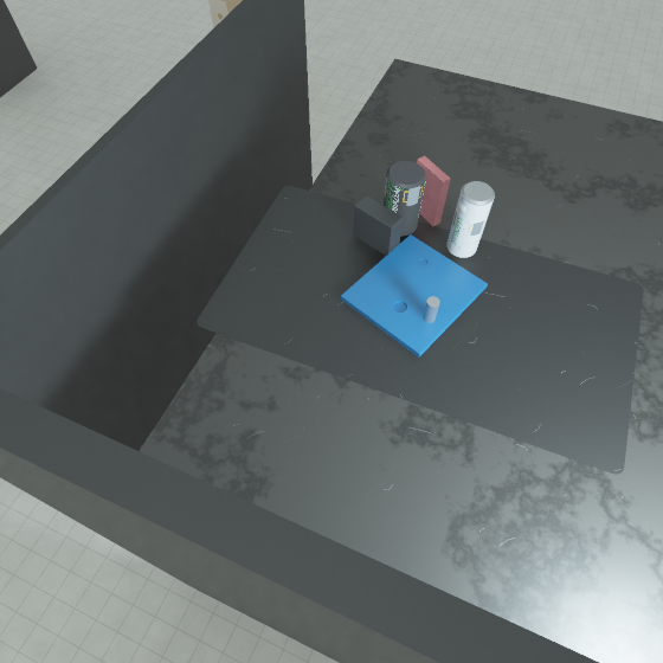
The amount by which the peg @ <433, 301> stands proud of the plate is 4.5 cm.
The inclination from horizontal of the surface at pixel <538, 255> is 1 deg.
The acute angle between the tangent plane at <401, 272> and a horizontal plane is 0 deg.
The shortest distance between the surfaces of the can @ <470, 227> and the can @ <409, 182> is 6.2 cm.
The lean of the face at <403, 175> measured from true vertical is 90 deg.
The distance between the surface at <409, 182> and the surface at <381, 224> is 7.9 cm.
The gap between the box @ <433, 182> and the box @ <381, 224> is 8.2 cm.
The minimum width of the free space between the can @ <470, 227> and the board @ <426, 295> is 1.7 cm.
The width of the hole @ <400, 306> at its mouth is 2.3 cm.
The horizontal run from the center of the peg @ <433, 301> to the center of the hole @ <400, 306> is 5.0 cm.
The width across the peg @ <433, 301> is 2.0 cm.
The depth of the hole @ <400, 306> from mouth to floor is 0.5 cm.
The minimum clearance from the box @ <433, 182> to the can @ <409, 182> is 1.6 cm.
